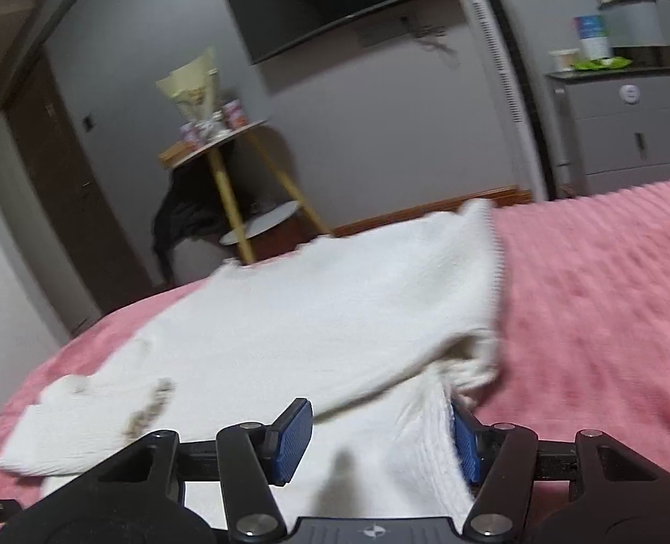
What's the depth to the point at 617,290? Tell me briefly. The point at 617,290 lies at roughly 16.5 cm from the camera.
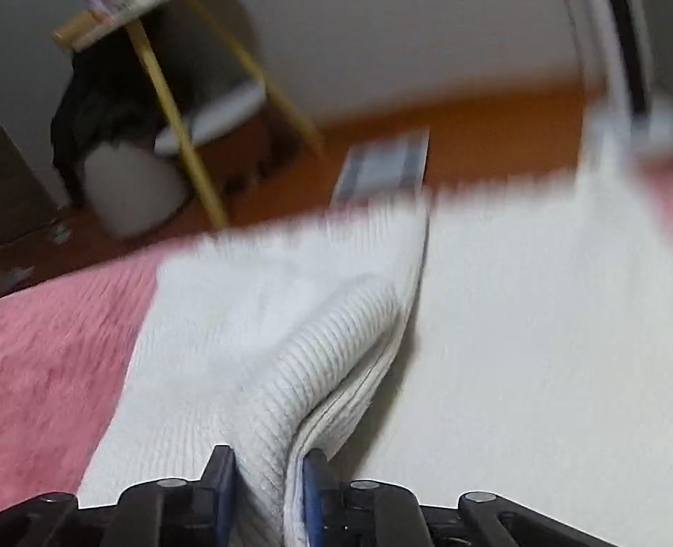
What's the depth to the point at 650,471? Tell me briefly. The point at 650,471 lies at roughly 13.8 cm from the camera.
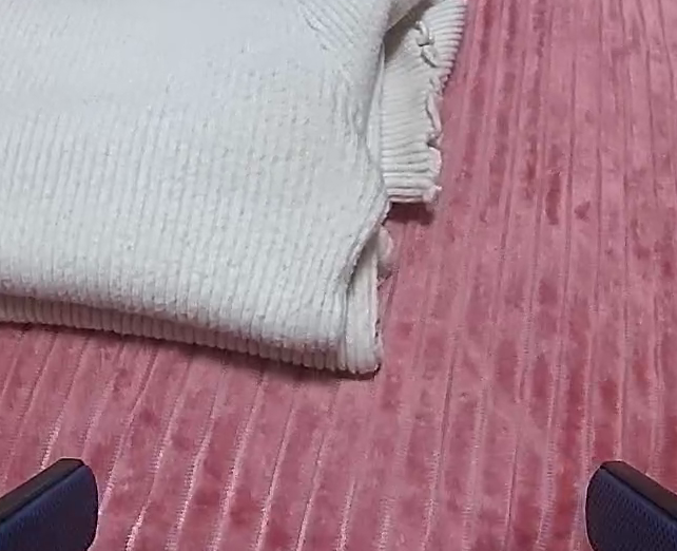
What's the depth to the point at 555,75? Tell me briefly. The point at 555,75 lies at roughly 35.0 cm from the camera.
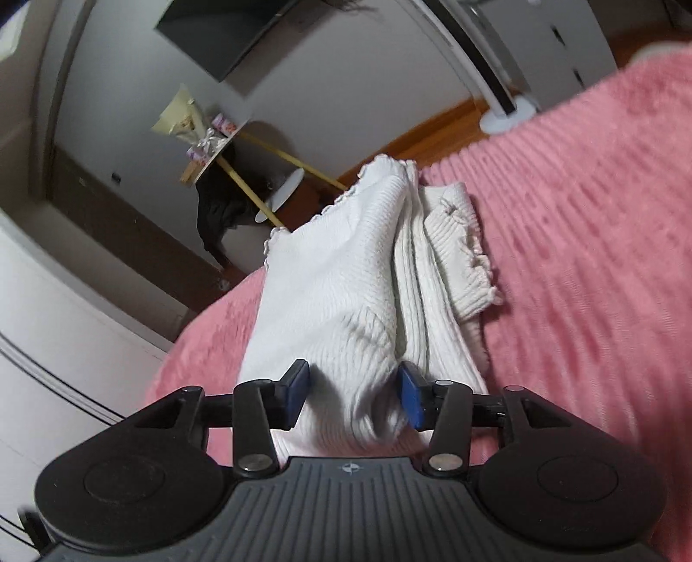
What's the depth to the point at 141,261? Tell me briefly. The point at 141,261 lies at roughly 258.7 cm from the camera.
